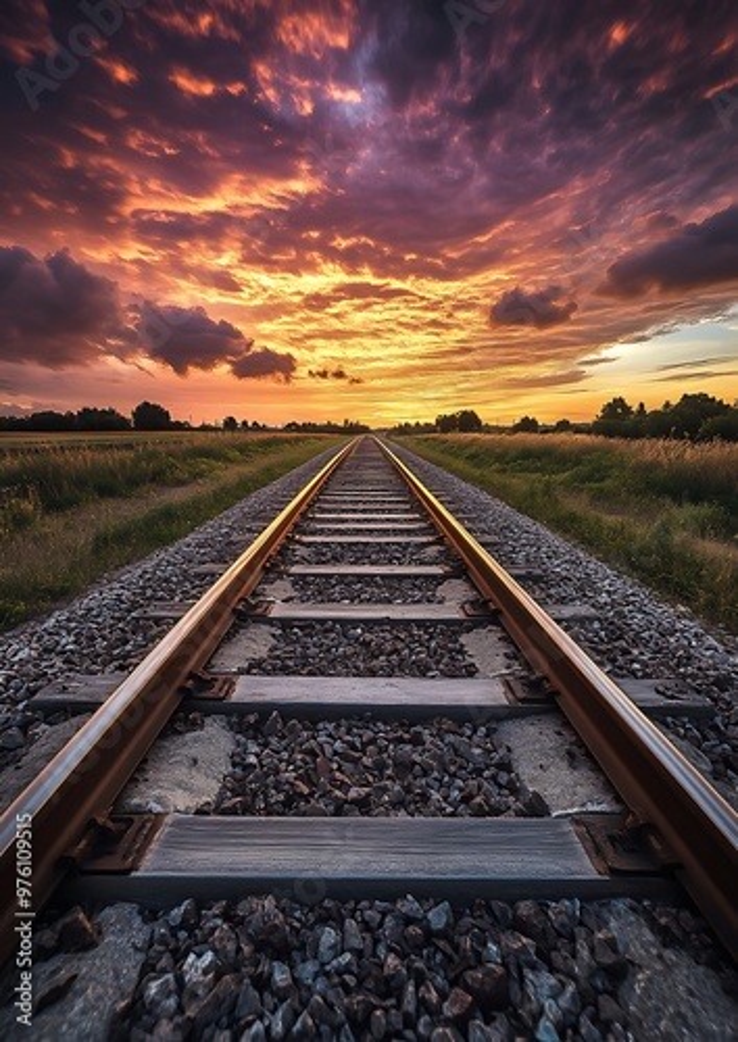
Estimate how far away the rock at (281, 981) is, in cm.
126.8
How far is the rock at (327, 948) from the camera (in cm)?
135.5
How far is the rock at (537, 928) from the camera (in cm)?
141.8
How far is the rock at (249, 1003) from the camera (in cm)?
122.3
